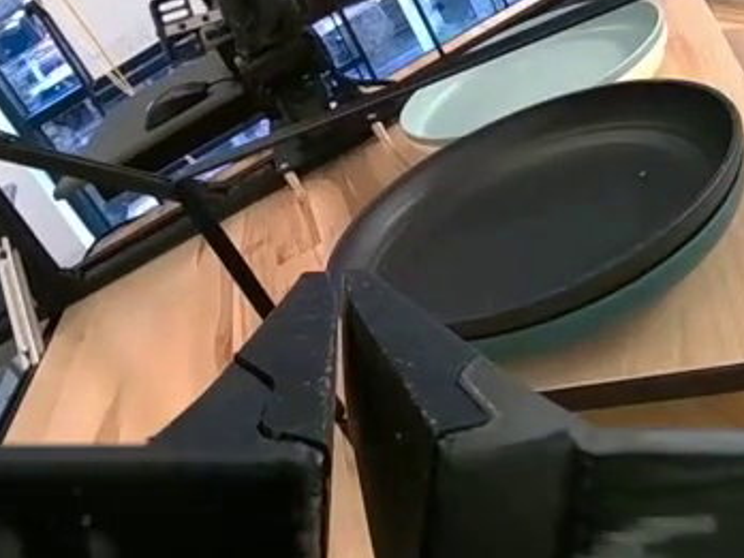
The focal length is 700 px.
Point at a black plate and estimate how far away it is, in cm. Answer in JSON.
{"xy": [544, 210], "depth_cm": 35.0}
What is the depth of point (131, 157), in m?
1.12
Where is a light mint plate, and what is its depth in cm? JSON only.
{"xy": [567, 71], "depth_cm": 50.0}
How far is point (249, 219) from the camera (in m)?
0.74
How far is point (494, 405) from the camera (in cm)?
6.4
